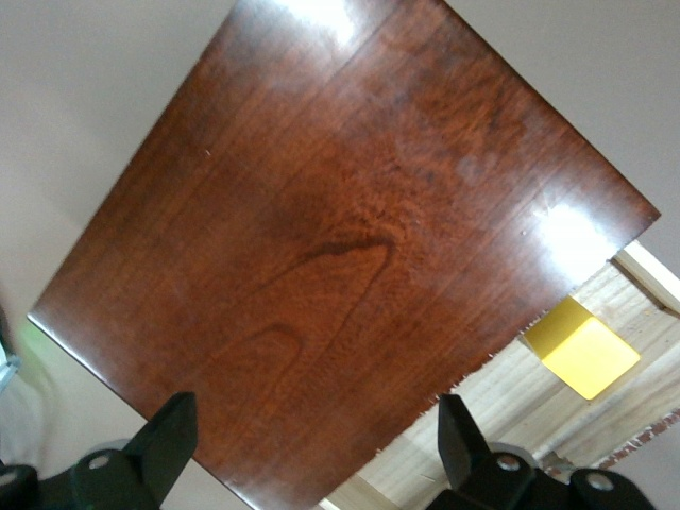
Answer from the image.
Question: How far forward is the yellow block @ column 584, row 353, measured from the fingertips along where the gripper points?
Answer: Still 5.0 inches.

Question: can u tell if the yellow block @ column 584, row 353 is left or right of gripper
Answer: Right.

